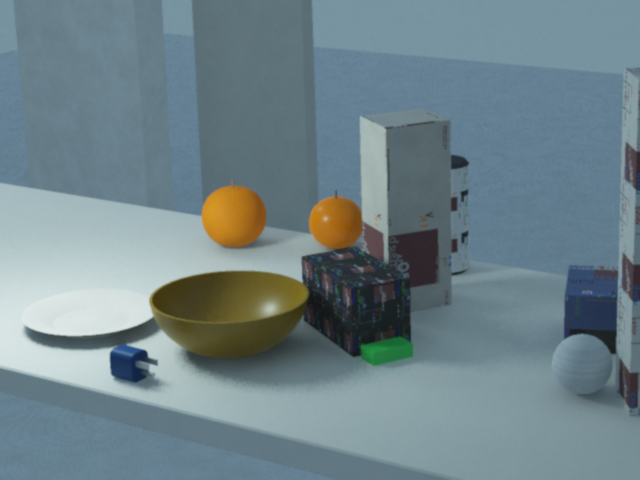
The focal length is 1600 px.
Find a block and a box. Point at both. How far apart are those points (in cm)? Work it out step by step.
Block: at (386, 351), depth ≈ 160.5 cm
Box: at (409, 199), depth ≈ 171.2 cm
Gap across the image ≈ 15.8 cm
Depth gap = 171.2 - 160.5 = 10.7 cm
Distance = √(gap across the image² + depth gap²) = √(15.8² + 10.7²) = 19.1 cm
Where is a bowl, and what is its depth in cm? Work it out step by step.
Location: (229, 305)
Opposite edges: (152, 314), (302, 314)
Size in pixels = 302 - 152 = 150 px
True size ≈ 15.2 cm
Distance from the camera = focal length × true size / size in pixels = 1600 × 15.2 / 150 = 162.1 cm
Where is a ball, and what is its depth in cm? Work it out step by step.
Location: (582, 364)
Opposite edges: (552, 364), (612, 364)
Size in pixels = 612 - 552 = 60 px
True size ≈ 5.6 cm
Distance from the camera = focal length × true size / size in pixels = 1600 × 5.6 / 60 = 149.3 cm
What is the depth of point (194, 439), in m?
1.509
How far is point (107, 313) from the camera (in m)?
1.763
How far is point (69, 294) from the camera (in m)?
1.796
